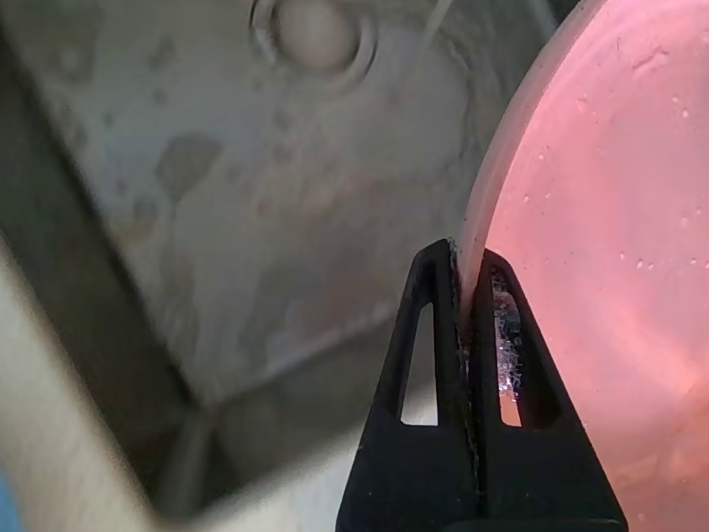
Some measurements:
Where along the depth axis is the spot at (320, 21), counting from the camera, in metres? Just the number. 0.525
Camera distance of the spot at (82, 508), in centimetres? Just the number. 27.0
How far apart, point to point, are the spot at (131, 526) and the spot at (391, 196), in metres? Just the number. 0.355
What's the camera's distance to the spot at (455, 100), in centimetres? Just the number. 55.5
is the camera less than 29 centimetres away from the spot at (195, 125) No
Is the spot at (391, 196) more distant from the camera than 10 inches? Yes
